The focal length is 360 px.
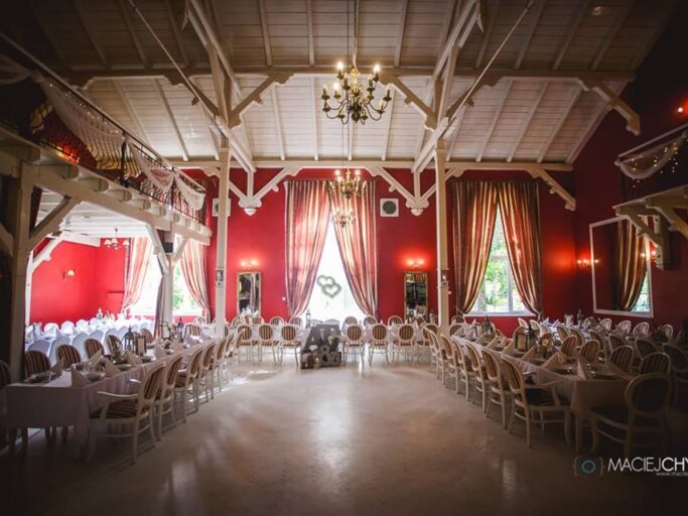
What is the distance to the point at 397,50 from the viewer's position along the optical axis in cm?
846

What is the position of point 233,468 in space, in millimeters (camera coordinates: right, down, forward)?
(-1100, 2083, 3601)

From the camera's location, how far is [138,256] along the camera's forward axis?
39.2ft

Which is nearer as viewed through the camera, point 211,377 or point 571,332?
point 211,377

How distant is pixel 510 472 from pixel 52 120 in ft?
28.5

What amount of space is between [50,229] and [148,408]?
279 centimetres

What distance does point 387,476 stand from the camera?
347 centimetres

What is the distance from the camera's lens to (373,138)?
1097 centimetres

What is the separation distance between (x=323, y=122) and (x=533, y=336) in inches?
306

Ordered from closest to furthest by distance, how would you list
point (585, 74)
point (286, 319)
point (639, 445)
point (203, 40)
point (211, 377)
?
point (639, 445) < point (211, 377) < point (203, 40) < point (585, 74) < point (286, 319)

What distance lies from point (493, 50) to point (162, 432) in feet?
32.7

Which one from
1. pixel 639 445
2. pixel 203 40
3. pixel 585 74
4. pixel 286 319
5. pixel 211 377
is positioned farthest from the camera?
pixel 286 319

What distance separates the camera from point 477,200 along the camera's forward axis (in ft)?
38.6

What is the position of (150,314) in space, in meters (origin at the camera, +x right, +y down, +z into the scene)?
(-6.41, 1.89, 11.99)

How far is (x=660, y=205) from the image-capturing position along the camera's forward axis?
7.25 m

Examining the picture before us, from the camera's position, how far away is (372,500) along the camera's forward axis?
10.1ft

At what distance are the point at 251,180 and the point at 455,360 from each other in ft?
26.9

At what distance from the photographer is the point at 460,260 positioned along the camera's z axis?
11.6 metres

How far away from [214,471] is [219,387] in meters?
3.16

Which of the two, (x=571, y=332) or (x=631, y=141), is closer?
(x=571, y=332)

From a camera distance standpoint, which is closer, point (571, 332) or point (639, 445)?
point (639, 445)

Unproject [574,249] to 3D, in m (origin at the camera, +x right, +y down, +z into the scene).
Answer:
(7.32, -0.27, 11.70)

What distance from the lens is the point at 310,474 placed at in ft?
11.5
